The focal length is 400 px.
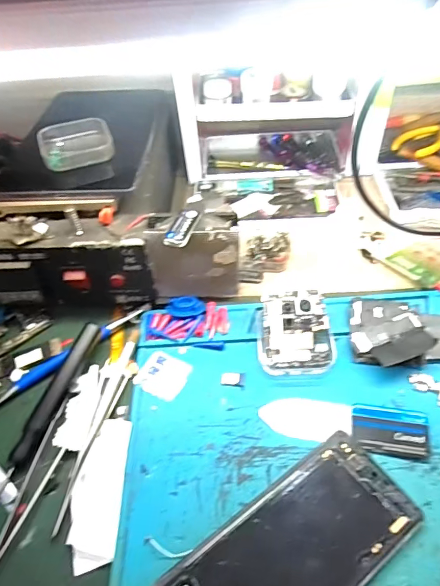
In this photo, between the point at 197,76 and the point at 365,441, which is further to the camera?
the point at 197,76

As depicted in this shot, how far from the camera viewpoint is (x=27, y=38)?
310 mm

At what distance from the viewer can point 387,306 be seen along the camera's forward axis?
0.367 m

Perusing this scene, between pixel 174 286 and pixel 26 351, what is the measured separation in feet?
0.485

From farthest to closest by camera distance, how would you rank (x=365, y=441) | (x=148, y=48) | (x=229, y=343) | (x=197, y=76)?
1. (x=197, y=76)
2. (x=148, y=48)
3. (x=229, y=343)
4. (x=365, y=441)

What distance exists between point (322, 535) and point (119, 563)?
0.428ft

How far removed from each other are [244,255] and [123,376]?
0.182m

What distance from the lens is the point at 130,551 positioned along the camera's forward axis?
0.261 m

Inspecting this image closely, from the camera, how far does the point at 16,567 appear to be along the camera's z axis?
0.262m

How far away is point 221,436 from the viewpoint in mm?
308

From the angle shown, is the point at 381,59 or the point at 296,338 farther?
the point at 381,59

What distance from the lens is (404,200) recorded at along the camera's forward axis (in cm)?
48.4

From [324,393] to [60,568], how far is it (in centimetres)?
22.1

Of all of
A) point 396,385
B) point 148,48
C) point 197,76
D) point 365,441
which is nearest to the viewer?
point 365,441

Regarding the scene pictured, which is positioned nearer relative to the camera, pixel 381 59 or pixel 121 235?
pixel 121 235

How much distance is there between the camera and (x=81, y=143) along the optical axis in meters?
0.397

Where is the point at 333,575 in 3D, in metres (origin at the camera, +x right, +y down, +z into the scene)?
(0.068, 0.168, 0.240)

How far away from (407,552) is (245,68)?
1.529 feet

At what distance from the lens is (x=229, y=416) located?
31.8 centimetres

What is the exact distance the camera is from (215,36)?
0.422 m

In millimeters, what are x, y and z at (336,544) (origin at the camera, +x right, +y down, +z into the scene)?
(72, 156, 250)

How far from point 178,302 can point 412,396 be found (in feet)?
0.704

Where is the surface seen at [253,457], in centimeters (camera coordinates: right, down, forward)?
(2.5, 12.1, 29.7)
